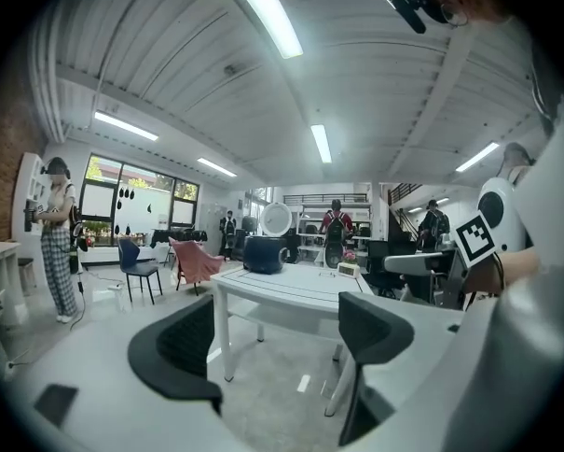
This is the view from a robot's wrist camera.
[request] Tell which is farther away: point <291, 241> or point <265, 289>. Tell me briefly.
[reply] Probably point <291, 241>.
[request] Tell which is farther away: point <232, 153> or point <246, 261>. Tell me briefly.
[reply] Probably point <232, 153>.
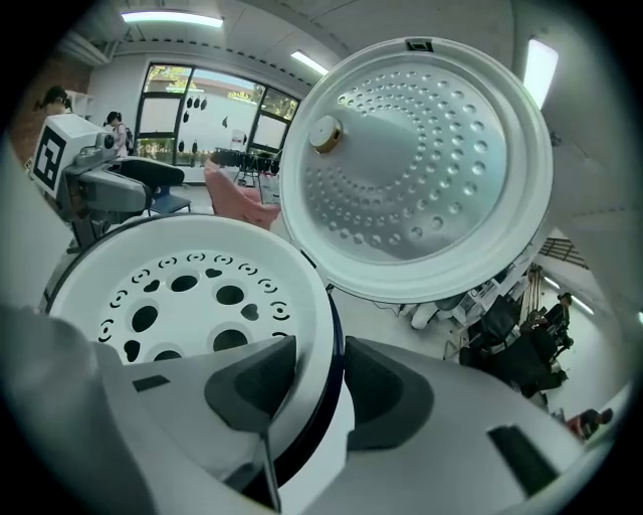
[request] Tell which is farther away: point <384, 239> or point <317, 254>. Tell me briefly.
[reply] Probably point <317, 254>.
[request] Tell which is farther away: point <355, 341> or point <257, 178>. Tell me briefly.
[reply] Probably point <257, 178>.
